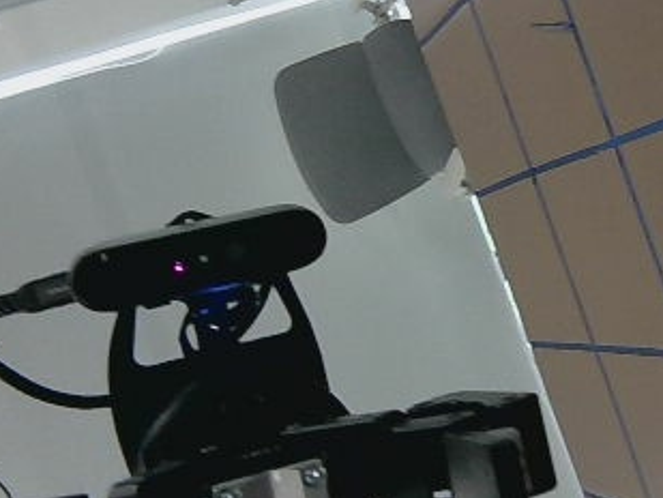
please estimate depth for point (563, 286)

126.8 centimetres

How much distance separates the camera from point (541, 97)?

113.3 centimetres

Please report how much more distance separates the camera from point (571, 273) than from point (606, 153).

20.0 centimetres

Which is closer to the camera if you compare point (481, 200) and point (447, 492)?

point (447, 492)

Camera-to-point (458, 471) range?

25.8 centimetres

